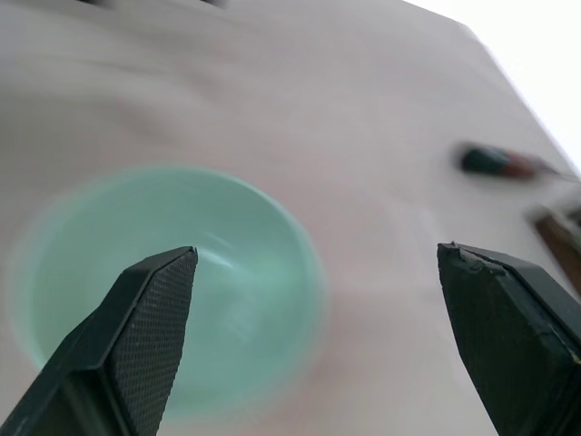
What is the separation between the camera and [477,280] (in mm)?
79

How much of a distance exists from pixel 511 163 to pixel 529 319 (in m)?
0.447

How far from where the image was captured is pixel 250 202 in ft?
0.771

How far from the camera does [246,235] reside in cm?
23.2

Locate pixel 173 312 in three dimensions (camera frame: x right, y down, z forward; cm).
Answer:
(-2.6, 2.2, 8.5)

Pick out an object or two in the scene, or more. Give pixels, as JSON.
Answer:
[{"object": "green bowl", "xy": [238, 304]}]

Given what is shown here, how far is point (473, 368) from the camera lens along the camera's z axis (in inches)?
3.17

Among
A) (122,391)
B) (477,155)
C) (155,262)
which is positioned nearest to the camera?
(122,391)

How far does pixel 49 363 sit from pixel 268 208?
183mm

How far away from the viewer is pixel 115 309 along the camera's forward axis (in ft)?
0.216

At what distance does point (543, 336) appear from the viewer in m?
0.060

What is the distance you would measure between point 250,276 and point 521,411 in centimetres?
17.7

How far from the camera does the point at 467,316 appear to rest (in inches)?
3.30

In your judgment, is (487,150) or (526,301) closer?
(526,301)

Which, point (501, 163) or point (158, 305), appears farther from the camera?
point (501, 163)

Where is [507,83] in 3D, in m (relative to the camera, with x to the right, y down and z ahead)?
(0.432, -0.264, 0.689)

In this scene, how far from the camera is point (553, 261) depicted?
410mm
